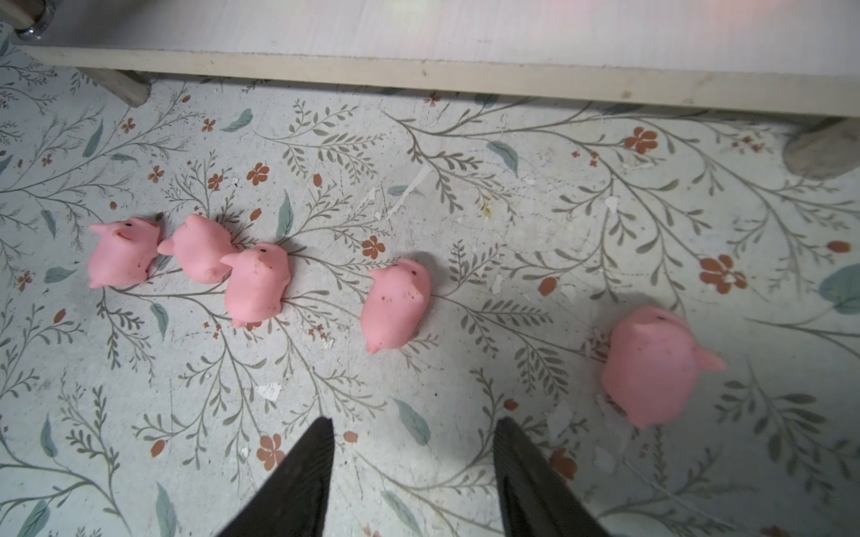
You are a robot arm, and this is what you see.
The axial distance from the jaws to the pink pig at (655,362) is 2.9cm.
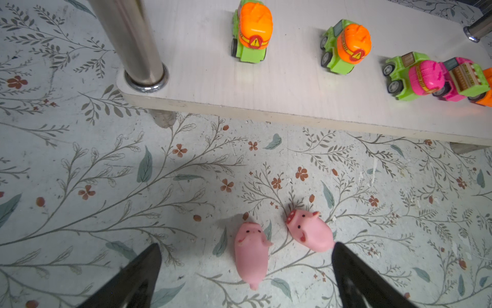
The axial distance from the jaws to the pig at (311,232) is 5.7cm.
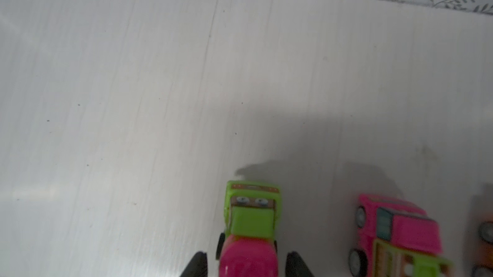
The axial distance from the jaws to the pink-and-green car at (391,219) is 0.5cm.
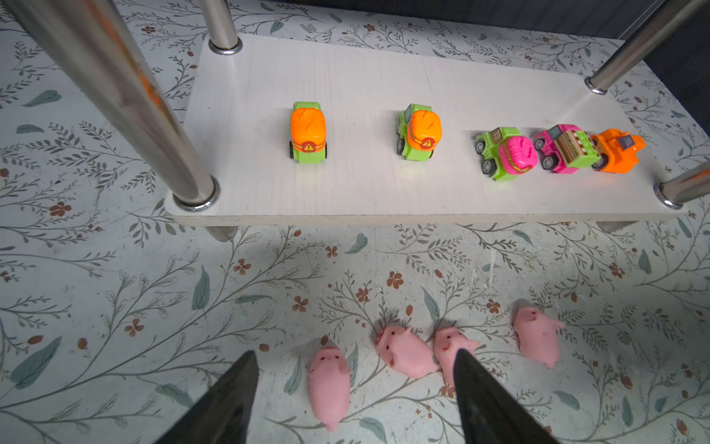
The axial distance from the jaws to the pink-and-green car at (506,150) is 15.4cm.
